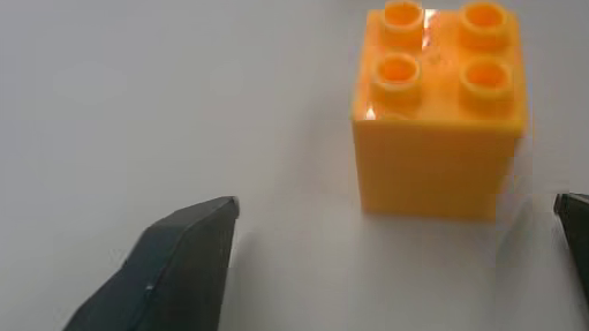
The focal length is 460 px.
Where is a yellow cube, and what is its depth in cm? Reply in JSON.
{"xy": [439, 114], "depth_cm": 8.3}
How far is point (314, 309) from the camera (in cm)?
9.8
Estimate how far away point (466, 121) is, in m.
0.082
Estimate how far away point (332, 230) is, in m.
0.109
